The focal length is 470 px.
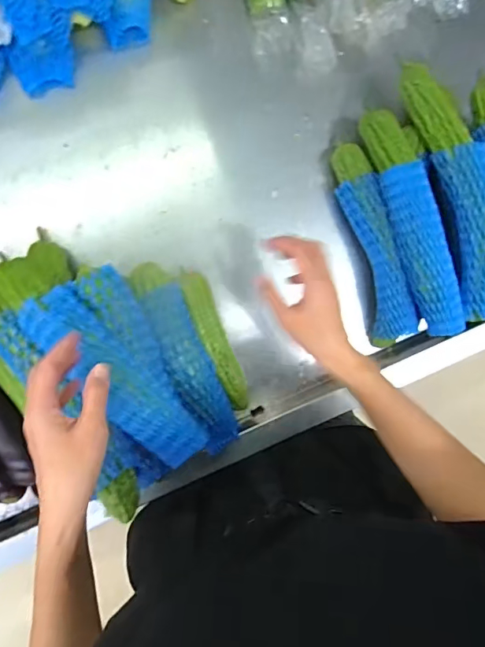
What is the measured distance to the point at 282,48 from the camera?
2.106ft

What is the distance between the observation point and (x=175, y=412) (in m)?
0.50

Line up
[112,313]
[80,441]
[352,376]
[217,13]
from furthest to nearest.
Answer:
[217,13]
[112,313]
[352,376]
[80,441]

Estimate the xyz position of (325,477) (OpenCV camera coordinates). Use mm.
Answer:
(85, 157, 476)

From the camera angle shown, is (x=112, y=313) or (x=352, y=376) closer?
(x=352, y=376)

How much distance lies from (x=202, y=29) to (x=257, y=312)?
417 millimetres

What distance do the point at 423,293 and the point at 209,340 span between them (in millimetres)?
295

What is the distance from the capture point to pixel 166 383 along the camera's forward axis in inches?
21.73

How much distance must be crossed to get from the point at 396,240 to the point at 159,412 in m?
0.39

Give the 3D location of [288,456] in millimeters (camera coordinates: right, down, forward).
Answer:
(53, 154, 538)

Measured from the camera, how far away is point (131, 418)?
474mm

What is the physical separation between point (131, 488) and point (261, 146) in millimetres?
488

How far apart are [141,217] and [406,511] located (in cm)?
49.6

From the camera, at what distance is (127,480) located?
18.89 inches

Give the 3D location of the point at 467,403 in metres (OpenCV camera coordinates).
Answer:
(0.738, 0.263, 1.535)

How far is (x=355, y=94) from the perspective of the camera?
697mm

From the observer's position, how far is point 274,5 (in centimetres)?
62.3

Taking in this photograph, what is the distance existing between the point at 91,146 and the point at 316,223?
338 millimetres

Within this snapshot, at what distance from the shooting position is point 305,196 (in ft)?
2.28

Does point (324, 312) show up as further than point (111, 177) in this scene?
No

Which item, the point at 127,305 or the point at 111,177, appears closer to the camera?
the point at 127,305

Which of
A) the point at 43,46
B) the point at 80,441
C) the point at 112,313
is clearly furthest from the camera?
the point at 43,46

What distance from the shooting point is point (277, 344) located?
2.321 feet
